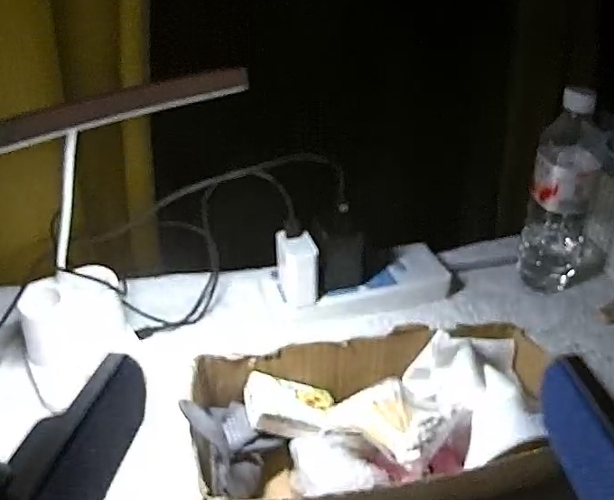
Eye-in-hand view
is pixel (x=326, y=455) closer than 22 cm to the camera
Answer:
No.
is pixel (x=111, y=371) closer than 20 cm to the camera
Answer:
Yes.
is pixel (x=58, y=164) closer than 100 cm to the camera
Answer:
Yes.
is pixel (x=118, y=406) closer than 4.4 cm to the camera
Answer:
No.
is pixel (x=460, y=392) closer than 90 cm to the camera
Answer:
Yes.
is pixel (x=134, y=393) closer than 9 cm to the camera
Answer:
No.
